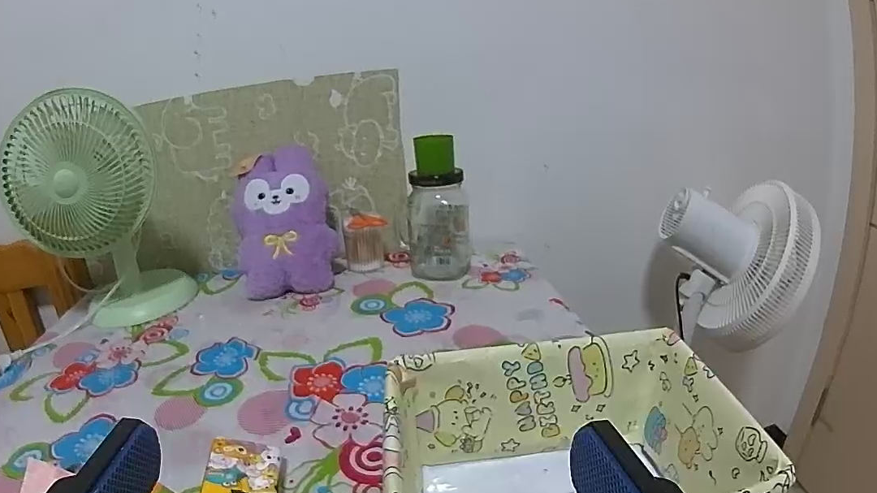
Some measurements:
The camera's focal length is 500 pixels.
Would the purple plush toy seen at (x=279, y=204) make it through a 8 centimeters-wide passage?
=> No.
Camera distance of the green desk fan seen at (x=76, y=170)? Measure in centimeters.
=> 50.8 centimeters.
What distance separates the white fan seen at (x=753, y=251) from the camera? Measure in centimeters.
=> 59.6 centimeters.
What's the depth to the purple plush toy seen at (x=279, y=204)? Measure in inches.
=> 26.1 inches.
